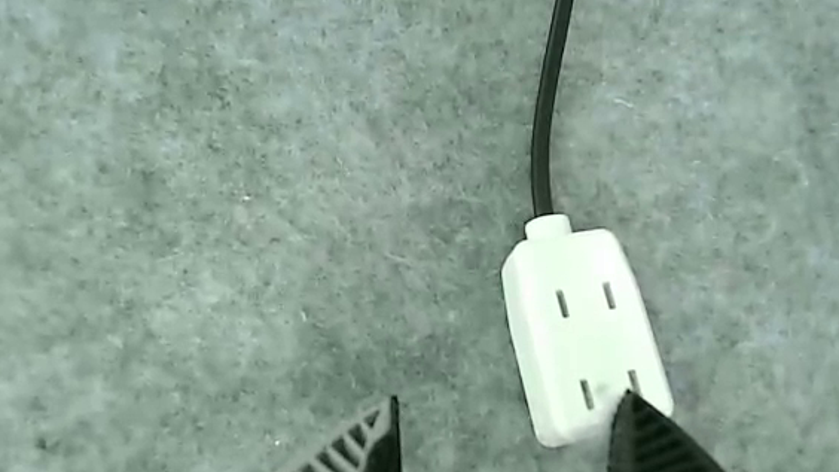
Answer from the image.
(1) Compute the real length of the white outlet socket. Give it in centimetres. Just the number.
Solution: 5.4
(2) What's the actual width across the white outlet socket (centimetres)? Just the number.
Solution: 3.4
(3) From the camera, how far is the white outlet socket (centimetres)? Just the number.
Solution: 15.8
